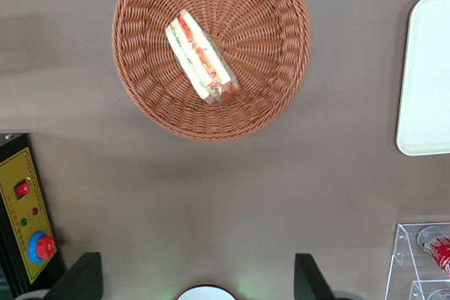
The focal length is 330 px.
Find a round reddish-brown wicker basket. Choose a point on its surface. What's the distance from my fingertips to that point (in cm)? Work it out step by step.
Where the fingertips would meet: at (200, 258), depth ≈ 16.3 cm
Round reddish-brown wicker basket: at (266, 30), depth ≈ 51.2 cm
Ahead = object depth - fingertip depth = 51.2 - 16.3 = 34.9 cm
Right of the fingertips ≈ 7.7 cm
Down from the fingertips ≈ -24.5 cm
Total distance = √(ahead² + right² + down²) = √(34.9² + 7.7² + (-24.5)²) = 43.3 cm
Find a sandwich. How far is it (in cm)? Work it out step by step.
Position in the image: (202, 59)
Opposite edges: (182, 69), (215, 47)
Span in the image = √((215 - 182)² + (69 - 47)²) = 40 px
Physical span ≈ 5.5 cm
Depth = focal length · physical span / span in the image = 330 · 5.5 / 40 = 45.4 cm
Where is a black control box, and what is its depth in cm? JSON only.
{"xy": [24, 216], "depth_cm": 56.9}
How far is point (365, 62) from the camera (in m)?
0.54
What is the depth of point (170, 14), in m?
0.51
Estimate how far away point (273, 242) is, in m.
0.67
